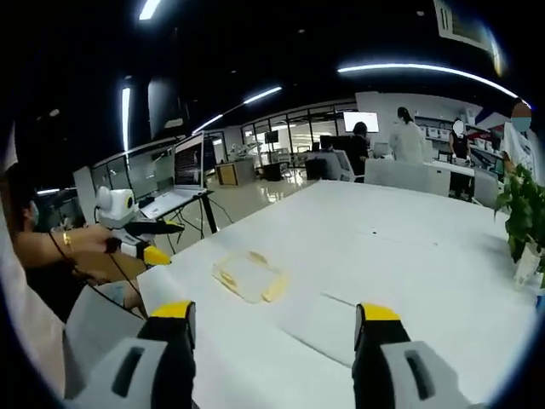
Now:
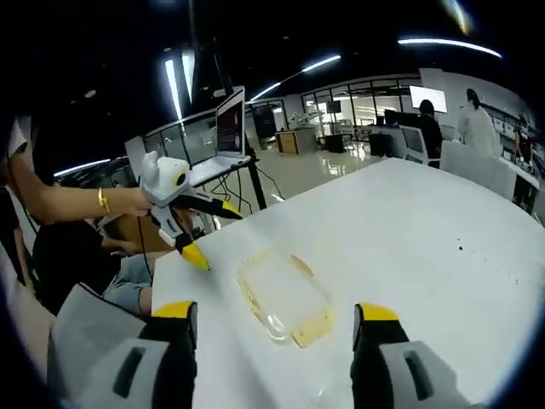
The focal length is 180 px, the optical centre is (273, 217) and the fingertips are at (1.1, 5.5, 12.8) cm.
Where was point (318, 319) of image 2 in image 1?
[276, 284]
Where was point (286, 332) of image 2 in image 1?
[256, 298]
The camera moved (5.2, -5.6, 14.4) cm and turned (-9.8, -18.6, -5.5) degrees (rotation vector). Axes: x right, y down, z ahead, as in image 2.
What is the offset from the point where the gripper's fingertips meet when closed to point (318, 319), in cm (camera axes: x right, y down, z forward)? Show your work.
Match in image 1: (276, 284)
Lens distortion: too large to triangulate
Depth ≈ 21.7 cm
Right of the camera ≈ 6.3 cm
Down from the camera ≈ 14.2 cm
From the fingertips = (right, down, depth) - fingertips = (6.3, 14.2, 21.7) - (1.1, 5.5, 12.8) = (5.2, 8.7, 8.9) cm
Between the fingers? no
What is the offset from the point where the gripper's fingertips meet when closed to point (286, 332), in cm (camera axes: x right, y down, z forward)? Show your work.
Match in image 1: (256, 298)
Lens distortion: too large to triangulate
Depth ≈ 20.9 cm
Right of the camera ≈ 1.8 cm
Down from the camera ≈ 15.7 cm
From the fingertips = (right, down, depth) - fingertips = (1.8, 15.7, 20.9) - (1.1, 5.5, 12.8) = (0.7, 10.2, 8.1) cm
Between the fingers? no
